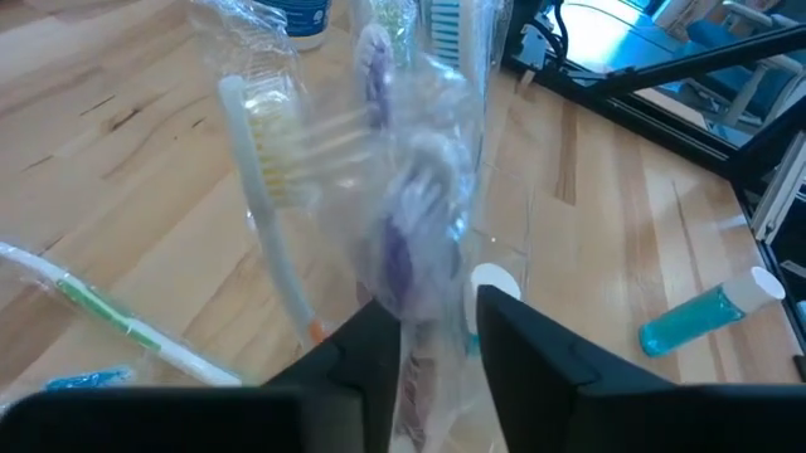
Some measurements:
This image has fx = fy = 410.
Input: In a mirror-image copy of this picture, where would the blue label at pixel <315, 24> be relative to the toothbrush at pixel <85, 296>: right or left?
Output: left
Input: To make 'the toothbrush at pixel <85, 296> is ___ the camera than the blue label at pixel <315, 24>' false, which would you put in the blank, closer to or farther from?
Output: farther from
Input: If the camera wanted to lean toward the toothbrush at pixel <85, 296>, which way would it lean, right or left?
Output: left
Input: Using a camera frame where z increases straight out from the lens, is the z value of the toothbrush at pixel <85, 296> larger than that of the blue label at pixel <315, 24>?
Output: no
